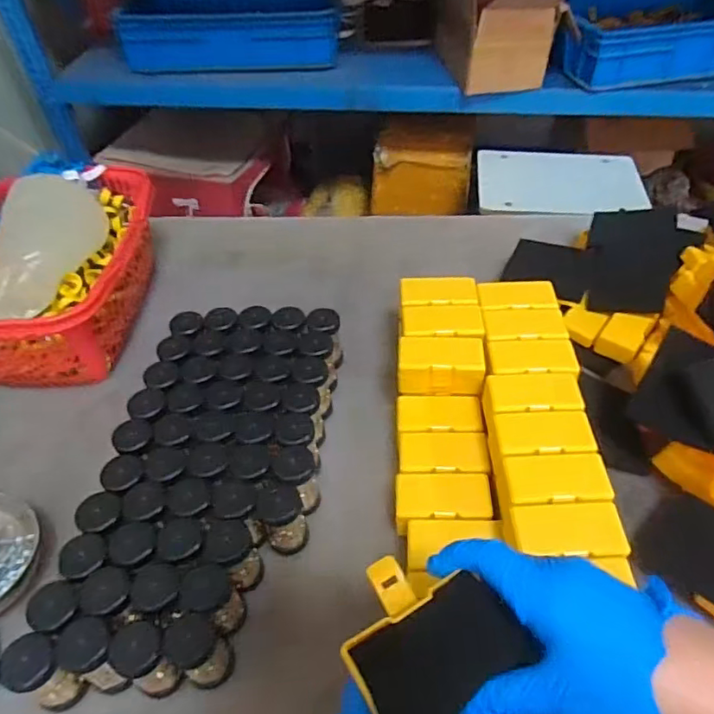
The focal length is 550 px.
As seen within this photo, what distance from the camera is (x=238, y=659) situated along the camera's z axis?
41.8 centimetres

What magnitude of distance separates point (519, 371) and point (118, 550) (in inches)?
14.26

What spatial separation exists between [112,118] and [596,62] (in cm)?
118.9

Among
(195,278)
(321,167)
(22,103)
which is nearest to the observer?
(195,278)

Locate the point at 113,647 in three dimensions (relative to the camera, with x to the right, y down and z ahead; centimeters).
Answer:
(-16.2, 19.4, 36.6)

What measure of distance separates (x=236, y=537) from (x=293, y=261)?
0.407 meters

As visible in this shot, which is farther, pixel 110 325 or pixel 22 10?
pixel 22 10

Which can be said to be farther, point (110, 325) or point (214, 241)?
point (214, 241)

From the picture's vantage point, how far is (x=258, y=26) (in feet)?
4.192

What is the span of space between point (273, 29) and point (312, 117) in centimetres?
46.4

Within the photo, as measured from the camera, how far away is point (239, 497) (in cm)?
43.7

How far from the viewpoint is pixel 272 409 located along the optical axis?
500mm

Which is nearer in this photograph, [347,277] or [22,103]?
[347,277]

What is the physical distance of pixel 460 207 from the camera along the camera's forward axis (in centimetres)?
141.4

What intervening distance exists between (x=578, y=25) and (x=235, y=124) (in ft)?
3.164

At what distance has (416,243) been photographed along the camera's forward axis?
76.1 cm

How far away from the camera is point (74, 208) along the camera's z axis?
0.618 m

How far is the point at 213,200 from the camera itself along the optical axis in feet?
4.843

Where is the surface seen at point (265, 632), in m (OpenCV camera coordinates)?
(-0.073, 0.221, 0.434)

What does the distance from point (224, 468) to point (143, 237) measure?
1.070ft

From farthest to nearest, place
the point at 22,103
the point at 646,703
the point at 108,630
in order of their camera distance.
the point at 22,103 > the point at 108,630 > the point at 646,703

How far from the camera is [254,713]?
403 mm

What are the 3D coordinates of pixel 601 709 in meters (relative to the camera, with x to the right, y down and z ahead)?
(0.106, 0.152, 0.225)
